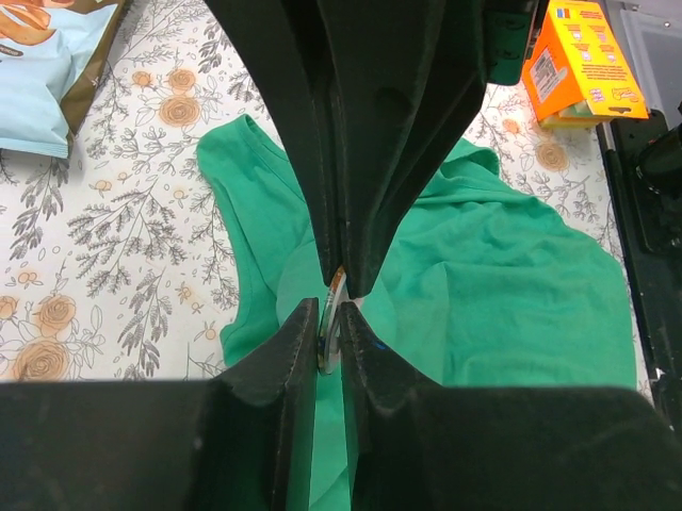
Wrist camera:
[request] If you measured straight from the point at (78, 150) to the point at (277, 25) with a ruler, what would you get? A rough figure will do.
[reply] 39 cm
[request] Which object has the greater depth, the point at (298, 145) or the point at (192, 35)?
[reply] the point at (192, 35)
[request] What's the camera's distance to the point at (277, 25)? A rough figure will do.
[reply] 8 cm
[request] In this picture, how far from the camera is the point at (45, 395)? A rough figure will do.
[reply] 3 cm
[request] Please verify whether the lens is less than 90 cm from the point at (78, 150). Reply YES or NO.
[reply] YES
[request] Can you measure the point at (45, 395) to the point at (559, 327)? A rough figure will do.
[reply] 42 cm
[request] depth from camera for the point at (559, 327)
A rough figure will do.
[reply] 38 cm
